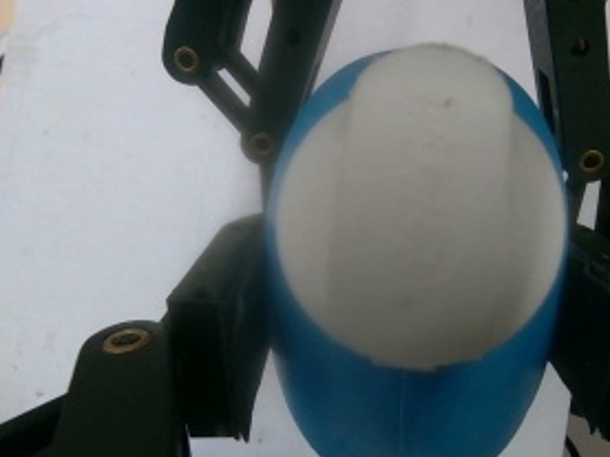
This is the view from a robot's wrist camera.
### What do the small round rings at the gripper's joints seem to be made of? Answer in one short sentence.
They seem to be made of brass-coloured metal.

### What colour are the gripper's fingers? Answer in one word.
Black

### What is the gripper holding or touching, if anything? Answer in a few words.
A blue bottle with a white cap

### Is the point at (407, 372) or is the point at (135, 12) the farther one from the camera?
The point at (135, 12).

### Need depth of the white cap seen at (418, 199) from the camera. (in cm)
Approximately 7 centimetres.

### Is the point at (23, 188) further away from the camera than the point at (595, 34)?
Yes.

